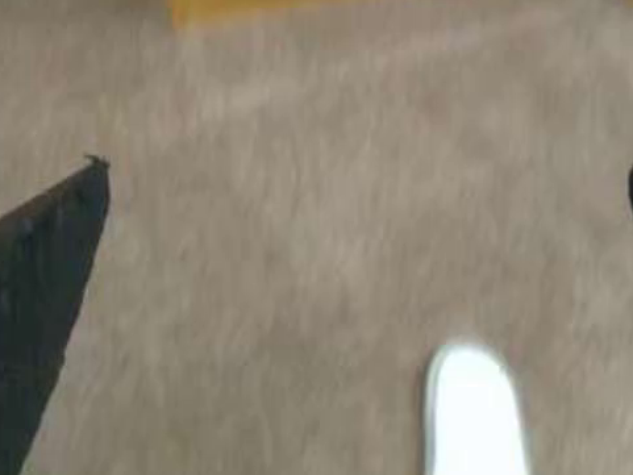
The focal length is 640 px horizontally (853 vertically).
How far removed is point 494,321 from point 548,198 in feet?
0.494

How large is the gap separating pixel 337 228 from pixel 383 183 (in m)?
0.072

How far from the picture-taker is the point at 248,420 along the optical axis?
1.838 feet

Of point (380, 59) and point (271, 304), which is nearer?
point (271, 304)

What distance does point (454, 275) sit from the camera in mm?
654

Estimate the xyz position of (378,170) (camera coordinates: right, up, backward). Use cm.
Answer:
(6.8, 5.6, -70.2)

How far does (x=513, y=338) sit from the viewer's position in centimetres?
62.9

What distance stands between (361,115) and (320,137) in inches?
2.30

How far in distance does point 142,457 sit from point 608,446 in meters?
0.412

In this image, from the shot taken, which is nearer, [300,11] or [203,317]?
[203,317]

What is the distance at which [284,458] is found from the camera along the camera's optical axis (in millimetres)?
552

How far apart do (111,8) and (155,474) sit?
1.469ft

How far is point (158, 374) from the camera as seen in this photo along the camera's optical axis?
55.5 centimetres

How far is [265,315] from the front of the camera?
0.609 metres

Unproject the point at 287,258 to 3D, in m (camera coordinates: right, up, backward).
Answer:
(-0.028, -0.015, -0.640)

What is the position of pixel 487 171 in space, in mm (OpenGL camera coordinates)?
(194, 56, -722)

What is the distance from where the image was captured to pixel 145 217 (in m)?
0.634

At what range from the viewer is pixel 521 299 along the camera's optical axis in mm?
650

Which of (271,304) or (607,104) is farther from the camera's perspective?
(607,104)

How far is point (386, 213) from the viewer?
67.7cm

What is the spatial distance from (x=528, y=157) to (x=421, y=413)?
0.945ft
